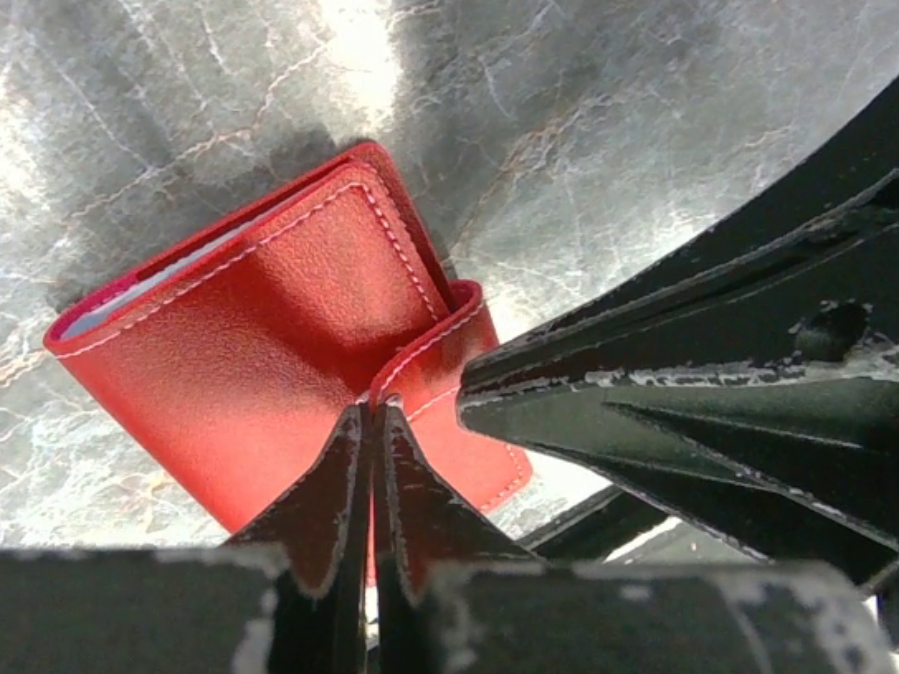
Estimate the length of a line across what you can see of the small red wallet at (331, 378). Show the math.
Physical size ≈ 7.6 cm
Edge pixels: (167, 472), (482, 293)
Apparent size = √((482 - 167)² + (472 - 293)²) = 362 px
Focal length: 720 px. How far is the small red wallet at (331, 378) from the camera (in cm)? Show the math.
Depth = focal length × physical size / apparent size = 720 × 7.6 / 362 = 15.1 cm
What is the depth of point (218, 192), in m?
0.146
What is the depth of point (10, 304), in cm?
14.5
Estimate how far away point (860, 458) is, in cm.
11.4
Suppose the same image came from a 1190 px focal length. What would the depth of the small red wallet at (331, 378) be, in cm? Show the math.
Depth = focal length × physical size / apparent size = 1190 × 7.6 / 362 = 25.0 cm
